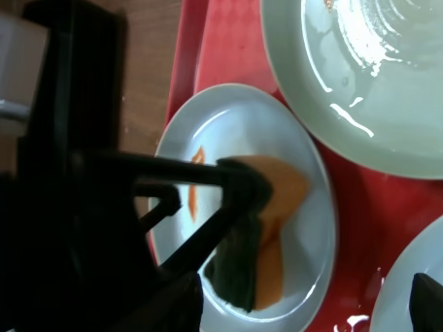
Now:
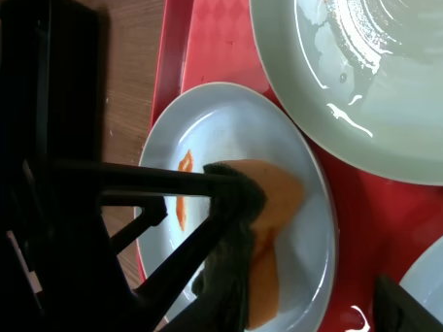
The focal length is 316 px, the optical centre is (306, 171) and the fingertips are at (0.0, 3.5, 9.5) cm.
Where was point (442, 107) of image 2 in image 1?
[434, 109]
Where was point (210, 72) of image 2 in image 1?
[223, 74]
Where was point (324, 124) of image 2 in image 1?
[328, 124]
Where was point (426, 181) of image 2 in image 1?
[419, 175]
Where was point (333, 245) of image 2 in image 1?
[334, 234]
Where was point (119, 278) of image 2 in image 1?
[148, 252]
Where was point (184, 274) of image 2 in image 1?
[201, 254]
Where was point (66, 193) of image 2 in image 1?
[107, 178]
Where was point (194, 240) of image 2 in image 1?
[210, 225]
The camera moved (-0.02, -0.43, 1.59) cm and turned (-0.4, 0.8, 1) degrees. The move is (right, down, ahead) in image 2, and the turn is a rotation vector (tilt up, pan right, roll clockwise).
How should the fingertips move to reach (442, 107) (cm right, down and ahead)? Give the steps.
Same point in image 1: (434, 109)
Lens distortion: small
Corrected for the turn = (434, 109) rotated by (0.4, -0.8, -1) degrees = (428, 105)
Disparity in x = 428 − 442 = -14 px
Pixels from centre = 428 − 306 = 122 px
Depth = (focal length × move right − pixels from centre × move ahead) / disparity = (316 × (-0.02) − 122 × 1.59) / (-14) = (-6.32 − 193.98) / (-14) = -200.3 / (-14) = 14.3 cm
Right of the camera = (x − centre x) × depth / focal length = (442 − 306) × 14.3 / 316 = 6.2 cm
Down from the camera = (y − centre y) × depth / focal length = (107 − 171) × 14.3 / 316 = -2.9 cm
Offset = (right, down, depth) − fingertips = (6.2, -2.9, 14.3) − (0.0, 3.5, 9.5) = (6.2, -6.4, 4.8) cm
Between the fingers? no
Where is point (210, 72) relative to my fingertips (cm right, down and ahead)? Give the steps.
Same point in image 1: (223, 74)
Lens distortion: small
Corrected for the turn = (223, 74) rotated by (0.4, -0.8, -1) degrees = (216, 73)
Disparity in x = 216 − 210 = 6 px, too small to triangulate
Depth by eye ≈ 23.1 cm
Right of the camera = (x − centre x) × depth / focal length = (210 − 306) × 23.1 / 316 = -7.0 cm
Down from the camera = (y − centre y) × depth / focal length = (72 − 171) × 23.1 / 316 = -7.2 cm
Offset = (right, down, depth) − fingertips = (-7.0, -7.2, 23.1) − (0.0, 3.5, 9.5) = (-7.0, -10.7, 13.6) cm
Between the fingers? no
